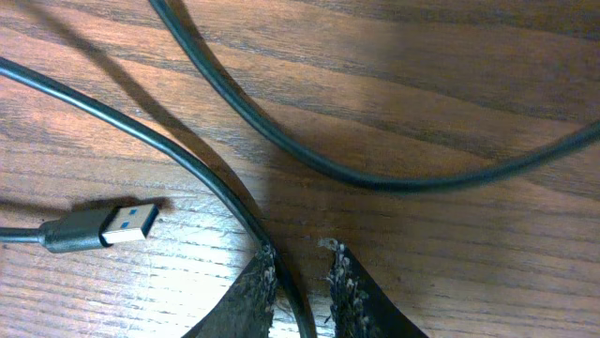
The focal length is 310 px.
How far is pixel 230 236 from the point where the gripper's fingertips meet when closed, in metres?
0.025

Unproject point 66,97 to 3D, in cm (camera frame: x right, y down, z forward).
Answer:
(-7.4, -2.2, 9.6)

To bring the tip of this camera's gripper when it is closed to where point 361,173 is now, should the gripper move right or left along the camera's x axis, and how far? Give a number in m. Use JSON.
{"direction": "right", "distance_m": 0.020}

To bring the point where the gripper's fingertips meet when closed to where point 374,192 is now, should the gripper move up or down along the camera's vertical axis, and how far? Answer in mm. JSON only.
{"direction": "up", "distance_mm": 27}

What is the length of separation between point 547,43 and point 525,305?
80 mm

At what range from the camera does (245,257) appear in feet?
0.325

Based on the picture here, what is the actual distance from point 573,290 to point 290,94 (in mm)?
106

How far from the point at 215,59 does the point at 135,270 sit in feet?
0.246

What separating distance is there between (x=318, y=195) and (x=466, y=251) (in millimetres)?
49

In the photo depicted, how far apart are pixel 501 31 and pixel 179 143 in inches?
4.13

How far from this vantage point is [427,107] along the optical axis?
0.093 m

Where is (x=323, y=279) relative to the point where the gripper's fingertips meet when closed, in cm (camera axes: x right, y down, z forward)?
(0.9, 0.1, 0.3)

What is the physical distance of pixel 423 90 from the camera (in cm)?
9.2

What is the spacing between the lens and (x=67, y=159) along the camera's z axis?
102 millimetres

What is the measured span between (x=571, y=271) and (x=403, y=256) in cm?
5.0

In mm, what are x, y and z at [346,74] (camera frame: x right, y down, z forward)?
(15, -29, 94)

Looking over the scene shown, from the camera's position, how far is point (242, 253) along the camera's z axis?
0.099 metres

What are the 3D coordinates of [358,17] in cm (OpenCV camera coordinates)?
(1.9, -4.6, 9.3)

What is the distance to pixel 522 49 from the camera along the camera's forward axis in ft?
0.294

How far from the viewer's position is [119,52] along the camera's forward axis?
9.9 cm

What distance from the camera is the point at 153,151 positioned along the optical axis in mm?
100

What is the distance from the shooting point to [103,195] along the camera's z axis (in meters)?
0.101
